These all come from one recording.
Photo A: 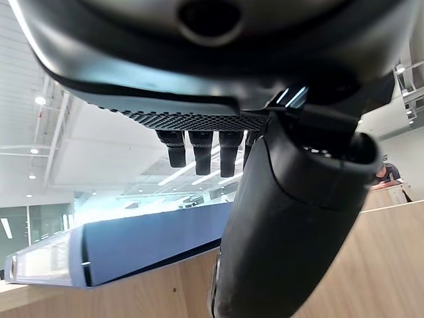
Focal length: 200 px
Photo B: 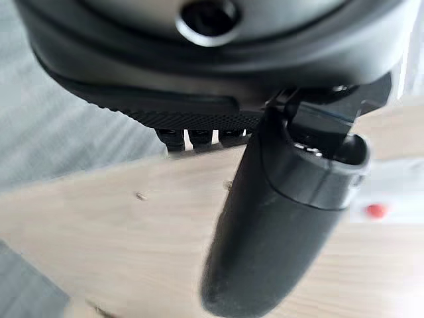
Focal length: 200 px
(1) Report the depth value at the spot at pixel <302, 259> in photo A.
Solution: Roughly 6.4 cm from the viewpoint.
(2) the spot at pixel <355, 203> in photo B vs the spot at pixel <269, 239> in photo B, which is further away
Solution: That would be the spot at pixel <355, 203> in photo B.
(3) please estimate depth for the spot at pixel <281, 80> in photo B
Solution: I'd say 5.0 cm.
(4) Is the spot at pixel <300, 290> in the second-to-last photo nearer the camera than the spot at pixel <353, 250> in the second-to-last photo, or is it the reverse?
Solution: Closer: the spot at pixel <300, 290> in the second-to-last photo
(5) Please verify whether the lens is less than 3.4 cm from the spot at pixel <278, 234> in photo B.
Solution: Nope
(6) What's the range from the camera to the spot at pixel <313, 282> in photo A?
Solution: Maybe 6.8 cm.
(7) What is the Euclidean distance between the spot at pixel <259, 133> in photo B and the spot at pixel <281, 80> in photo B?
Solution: Estimated: 1.6 cm.
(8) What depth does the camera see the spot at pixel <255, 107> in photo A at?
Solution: Somewhere near 6.4 cm.
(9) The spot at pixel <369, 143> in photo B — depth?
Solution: The spot at pixel <369, 143> in photo B sits about 11.0 cm away.
